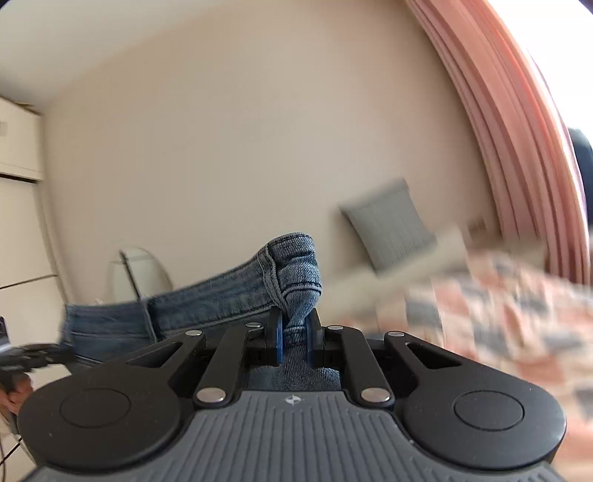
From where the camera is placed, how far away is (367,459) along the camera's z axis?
4.0cm

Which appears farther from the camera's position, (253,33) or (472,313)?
(253,33)

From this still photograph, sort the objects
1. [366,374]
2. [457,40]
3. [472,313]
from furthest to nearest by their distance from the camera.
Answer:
[457,40] → [472,313] → [366,374]

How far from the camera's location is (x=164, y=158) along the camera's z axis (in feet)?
3.936

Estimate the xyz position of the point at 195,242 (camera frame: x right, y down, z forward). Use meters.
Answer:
(-0.486, -0.069, 1.275)

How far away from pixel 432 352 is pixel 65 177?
1.770 metres

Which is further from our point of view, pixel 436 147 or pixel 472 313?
pixel 436 147

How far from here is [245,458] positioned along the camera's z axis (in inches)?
1.60

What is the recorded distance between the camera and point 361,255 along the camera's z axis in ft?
4.572

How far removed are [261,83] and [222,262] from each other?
3.014 feet

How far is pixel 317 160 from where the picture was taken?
131.6 cm

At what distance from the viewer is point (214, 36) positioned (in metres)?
1.134

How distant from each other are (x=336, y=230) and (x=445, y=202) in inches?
26.21

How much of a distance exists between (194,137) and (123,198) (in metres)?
0.467

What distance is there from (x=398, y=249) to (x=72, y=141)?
6.111 feet

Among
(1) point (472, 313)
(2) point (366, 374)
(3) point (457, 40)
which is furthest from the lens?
(3) point (457, 40)

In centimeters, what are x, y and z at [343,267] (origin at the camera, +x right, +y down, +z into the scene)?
(22.6, 5.1, 139.2)

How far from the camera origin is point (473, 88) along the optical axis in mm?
1230

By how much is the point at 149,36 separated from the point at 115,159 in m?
0.781

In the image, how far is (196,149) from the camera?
121.9 centimetres

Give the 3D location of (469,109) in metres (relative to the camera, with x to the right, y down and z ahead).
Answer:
(1.045, -0.903, 1.306)

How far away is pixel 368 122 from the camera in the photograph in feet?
4.342

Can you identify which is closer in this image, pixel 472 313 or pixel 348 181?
pixel 472 313
